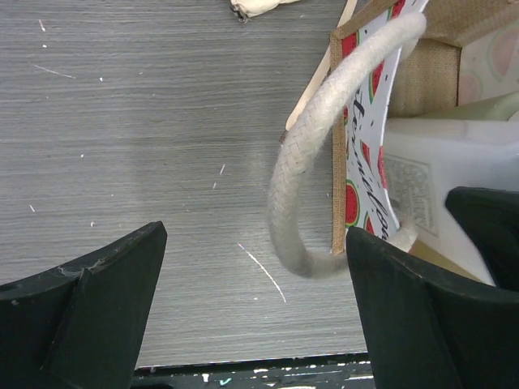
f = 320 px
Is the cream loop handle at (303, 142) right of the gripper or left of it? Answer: right
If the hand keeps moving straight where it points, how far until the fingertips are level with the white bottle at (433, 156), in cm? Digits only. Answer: 4.5
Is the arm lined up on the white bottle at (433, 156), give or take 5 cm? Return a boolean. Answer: False
